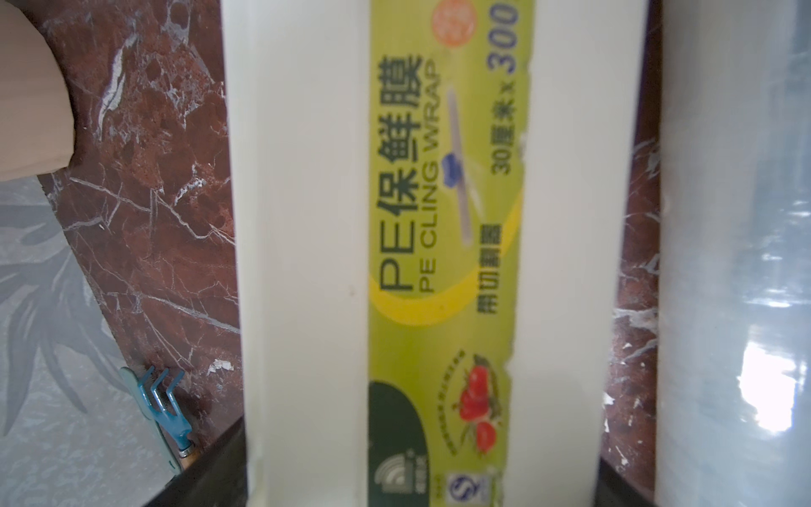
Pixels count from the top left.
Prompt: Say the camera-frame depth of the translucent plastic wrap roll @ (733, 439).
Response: Roughly 0.162 m

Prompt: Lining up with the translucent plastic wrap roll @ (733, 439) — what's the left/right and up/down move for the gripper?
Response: 0.187 m to the right, then 0.072 m down

